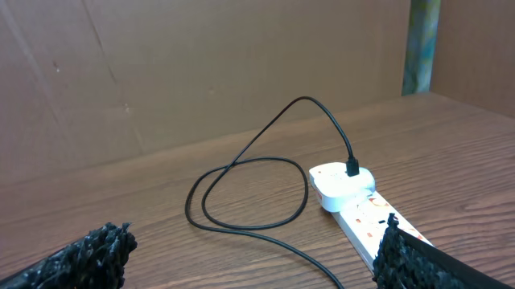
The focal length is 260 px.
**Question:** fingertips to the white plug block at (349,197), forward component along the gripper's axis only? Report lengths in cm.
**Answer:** Approximately 18.1 cm.

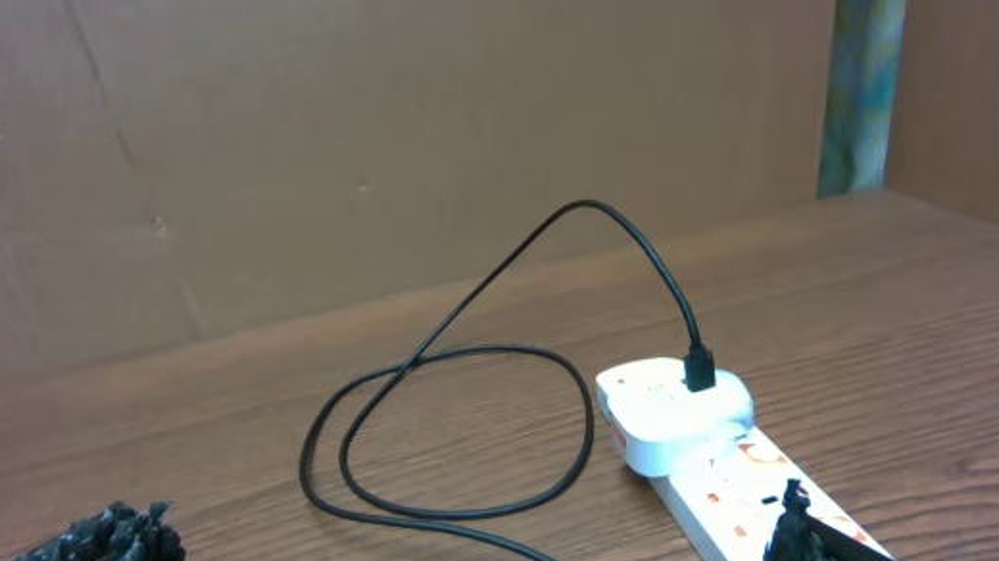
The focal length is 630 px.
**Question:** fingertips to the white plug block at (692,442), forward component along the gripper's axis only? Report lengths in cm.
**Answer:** Approximately 18.2 cm.

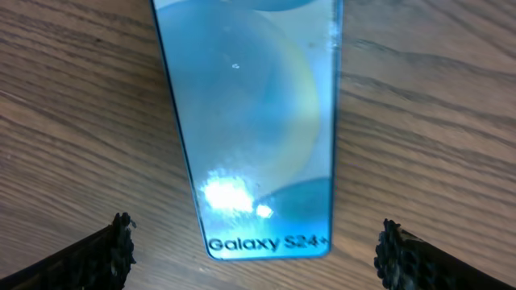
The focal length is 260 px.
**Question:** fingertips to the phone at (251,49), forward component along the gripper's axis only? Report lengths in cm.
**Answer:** Approximately 4.4 cm.

